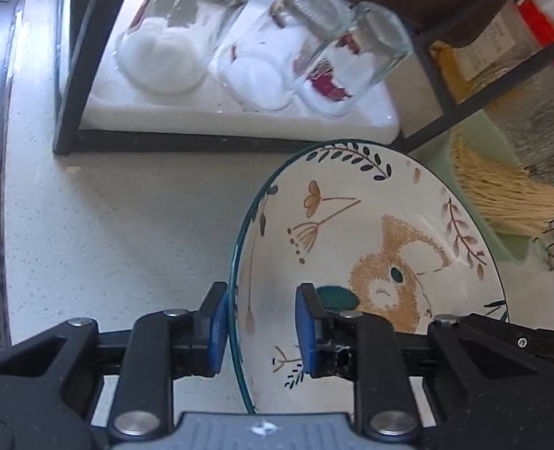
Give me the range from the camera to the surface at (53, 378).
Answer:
6.8 centimeters.
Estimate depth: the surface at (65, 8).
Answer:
22.5 centimeters.
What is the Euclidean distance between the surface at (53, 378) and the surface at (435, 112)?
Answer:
47.0 centimeters.
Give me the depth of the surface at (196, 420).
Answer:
6.2 centimeters.
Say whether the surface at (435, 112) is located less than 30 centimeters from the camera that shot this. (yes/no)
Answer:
No.
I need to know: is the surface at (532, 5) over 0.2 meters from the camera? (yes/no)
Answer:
Yes.
